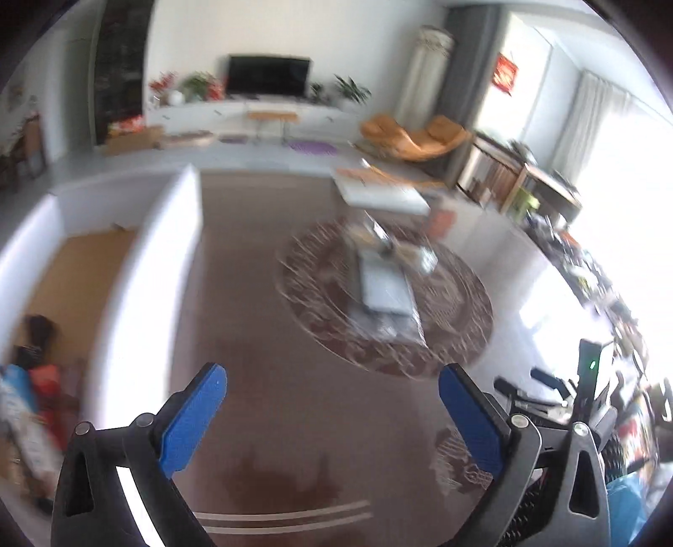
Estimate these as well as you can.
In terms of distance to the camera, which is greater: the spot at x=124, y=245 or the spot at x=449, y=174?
spot at x=449, y=174
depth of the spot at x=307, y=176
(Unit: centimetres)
56
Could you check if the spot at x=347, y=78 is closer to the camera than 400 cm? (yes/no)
Yes.
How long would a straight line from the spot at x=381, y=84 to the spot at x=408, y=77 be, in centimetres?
33
